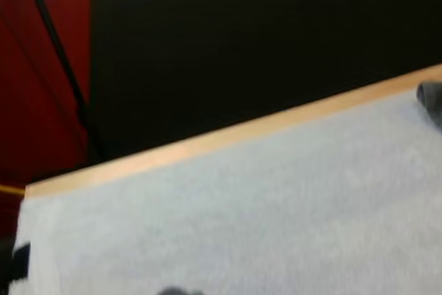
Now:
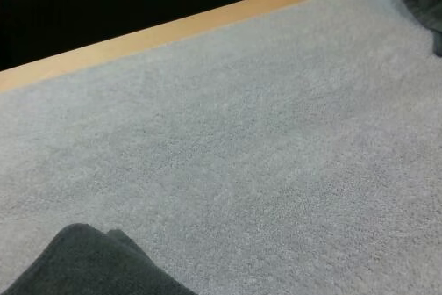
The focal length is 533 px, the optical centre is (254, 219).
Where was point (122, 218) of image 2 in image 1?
[201, 283]
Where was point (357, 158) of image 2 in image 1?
[383, 241]
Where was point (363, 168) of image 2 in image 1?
[388, 249]
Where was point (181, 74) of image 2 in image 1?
[246, 169]
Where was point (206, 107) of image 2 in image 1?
[266, 197]
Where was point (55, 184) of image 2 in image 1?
[150, 256]
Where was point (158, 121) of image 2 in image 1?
[228, 208]
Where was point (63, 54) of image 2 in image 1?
[154, 151]
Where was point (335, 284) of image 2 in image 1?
out of view
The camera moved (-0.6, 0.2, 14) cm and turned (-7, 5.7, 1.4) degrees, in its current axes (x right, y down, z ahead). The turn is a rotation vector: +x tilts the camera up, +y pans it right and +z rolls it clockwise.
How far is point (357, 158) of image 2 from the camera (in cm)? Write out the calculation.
In image 1: (383, 241)
Lens distortion: small
With the camera's turn undone = (383, 241) rotated by (7, -5.7, -1.4) degrees = (328, 173)
Shift in x = 328 - 357 = -29 px
Pixels from centre = 328 - 254 = 74 px
Depth = (focal length * move right - pixels from centre * move ahead) / shift = (533 * (-0.6) - 74 * 14) / (-29) = (-319.8 - 1036) / (-29) = -1355.8 / (-29) = 46.8 cm
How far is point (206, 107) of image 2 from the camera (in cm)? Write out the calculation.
In image 1: (266, 197)
Lens distortion: small
With the camera's turn undone = (266, 197) rotated by (7, -5.7, -1.4) degrees = (211, 131)
Shift in y = 131 - 107 = 24 px
Pixels from centre = 131 - 219 = -88 px
Depth = (focal length * move down - pixels from centre * move ahead) / shift = (533 * 0.2 - (-88) * 14) / 24 = (106.6 - (-1232)) / 24 = 1338.6 / 24 = 55.8 cm
